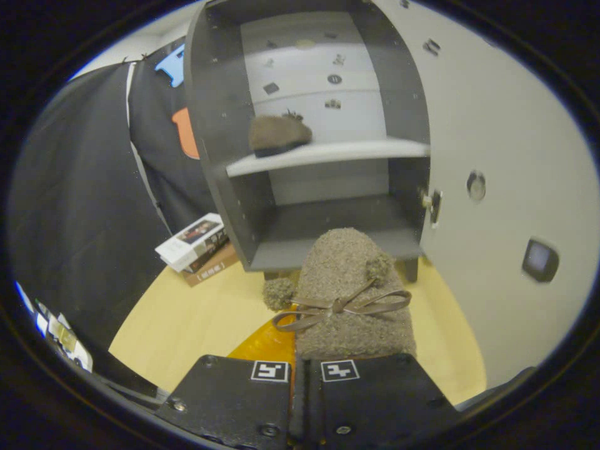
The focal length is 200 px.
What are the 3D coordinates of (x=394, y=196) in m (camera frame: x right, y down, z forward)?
(0.270, -0.094, 0.526)

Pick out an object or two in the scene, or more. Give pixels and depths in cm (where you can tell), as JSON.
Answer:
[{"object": "brown fuzzy shoe", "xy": [351, 294]}, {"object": "grey shoe cabinet", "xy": [221, 125], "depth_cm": 30.6}, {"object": "cabinet door", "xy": [496, 187]}, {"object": "pale wooden floor", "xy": [190, 318], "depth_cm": 41.7}]

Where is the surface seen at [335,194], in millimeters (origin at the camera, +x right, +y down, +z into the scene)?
(110, -109, 608)

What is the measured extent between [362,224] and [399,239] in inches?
4.04

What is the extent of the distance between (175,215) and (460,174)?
1071 mm

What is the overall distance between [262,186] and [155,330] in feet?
1.815

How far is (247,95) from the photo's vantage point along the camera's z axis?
16.21 inches

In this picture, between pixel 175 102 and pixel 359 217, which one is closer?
pixel 359 217

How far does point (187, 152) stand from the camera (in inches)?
28.04

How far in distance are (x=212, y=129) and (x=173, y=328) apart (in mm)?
534

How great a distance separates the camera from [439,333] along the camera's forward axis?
0.261 meters

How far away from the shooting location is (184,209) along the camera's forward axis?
2.777ft

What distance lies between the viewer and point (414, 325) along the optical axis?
12.01 inches

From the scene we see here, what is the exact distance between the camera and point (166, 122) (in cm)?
64.2

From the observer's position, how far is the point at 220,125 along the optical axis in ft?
0.995

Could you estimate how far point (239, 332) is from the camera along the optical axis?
0.375 metres

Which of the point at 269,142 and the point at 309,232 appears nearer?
the point at 269,142

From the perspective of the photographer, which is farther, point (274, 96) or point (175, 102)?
point (175, 102)
